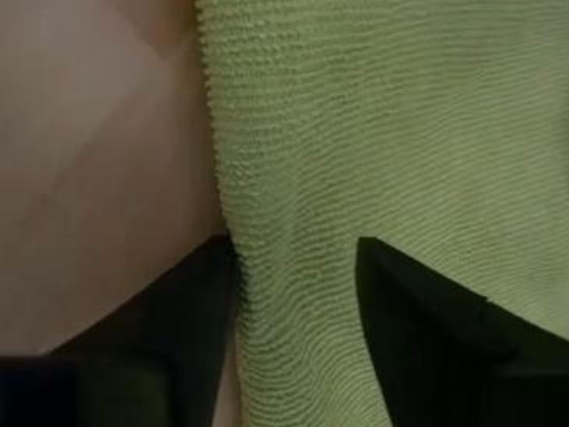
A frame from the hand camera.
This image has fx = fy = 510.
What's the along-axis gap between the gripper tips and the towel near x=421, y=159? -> 3.4 cm
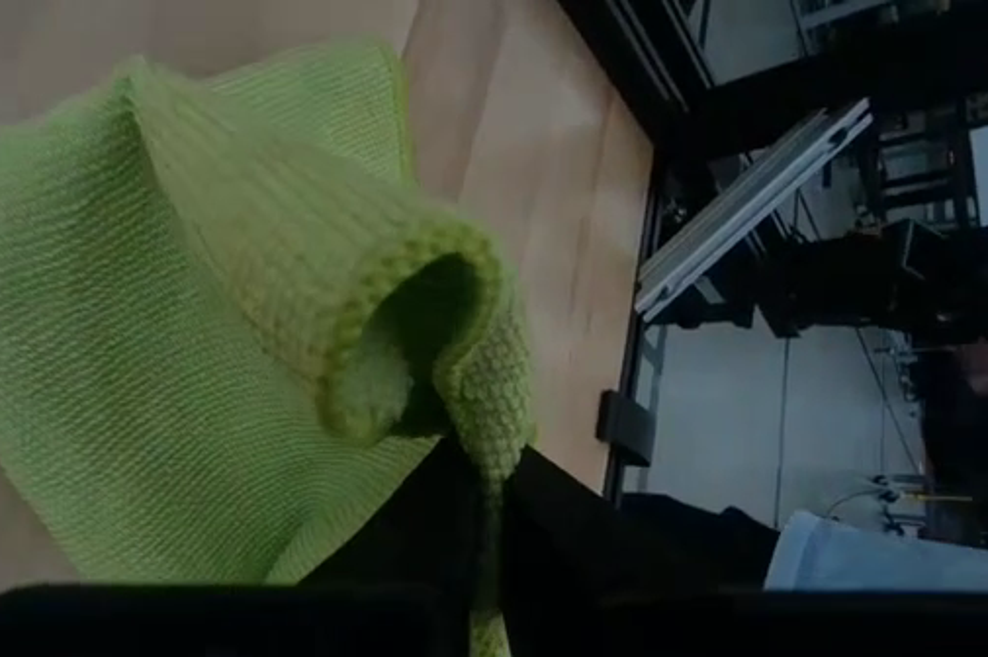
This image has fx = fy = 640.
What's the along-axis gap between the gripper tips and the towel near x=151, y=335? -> 4.9 cm
